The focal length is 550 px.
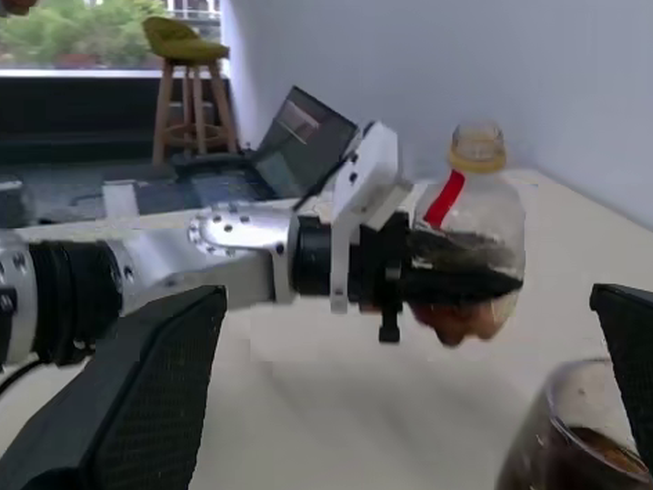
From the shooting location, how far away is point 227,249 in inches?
12.64

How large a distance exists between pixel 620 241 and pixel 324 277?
0.515 m

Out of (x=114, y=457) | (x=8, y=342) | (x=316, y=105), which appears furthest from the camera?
(x=316, y=105)

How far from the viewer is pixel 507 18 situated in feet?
2.895

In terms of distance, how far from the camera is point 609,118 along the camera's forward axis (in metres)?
0.745

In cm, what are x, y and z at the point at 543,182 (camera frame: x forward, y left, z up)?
(84.2, -34.0, 9.8)

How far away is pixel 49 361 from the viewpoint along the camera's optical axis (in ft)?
0.955

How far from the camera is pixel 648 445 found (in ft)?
0.268

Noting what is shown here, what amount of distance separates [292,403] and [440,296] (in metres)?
0.149

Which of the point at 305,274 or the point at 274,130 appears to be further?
the point at 274,130

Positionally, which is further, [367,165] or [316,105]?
[316,105]

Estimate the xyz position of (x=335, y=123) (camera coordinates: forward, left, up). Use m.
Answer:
(0.981, -0.018, 0.215)

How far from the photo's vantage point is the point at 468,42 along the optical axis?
3.190ft

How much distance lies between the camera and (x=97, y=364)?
0.070m

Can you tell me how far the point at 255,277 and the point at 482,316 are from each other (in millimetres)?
141

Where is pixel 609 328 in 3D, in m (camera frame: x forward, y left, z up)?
(0.095, -0.051, -0.015)

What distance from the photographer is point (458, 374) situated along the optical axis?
0.432 m

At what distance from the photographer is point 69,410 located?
0.063m

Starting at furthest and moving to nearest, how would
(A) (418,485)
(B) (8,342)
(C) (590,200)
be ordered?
(C) (590,200) > (A) (418,485) > (B) (8,342)

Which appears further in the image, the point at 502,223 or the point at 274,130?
the point at 274,130

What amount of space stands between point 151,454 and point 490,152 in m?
0.250

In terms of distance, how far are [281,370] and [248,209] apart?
14.9cm

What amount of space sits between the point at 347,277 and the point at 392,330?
5.4cm
